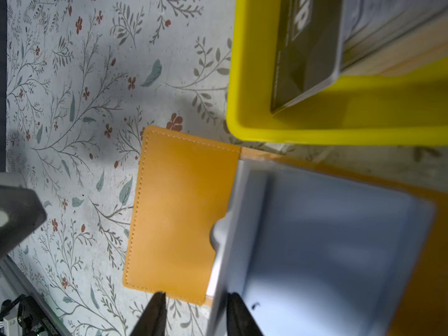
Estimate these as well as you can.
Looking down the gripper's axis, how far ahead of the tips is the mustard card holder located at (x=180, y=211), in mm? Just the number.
48
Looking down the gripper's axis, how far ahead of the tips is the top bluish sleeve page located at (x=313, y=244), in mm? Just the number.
21
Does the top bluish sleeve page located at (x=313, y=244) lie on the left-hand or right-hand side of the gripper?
right
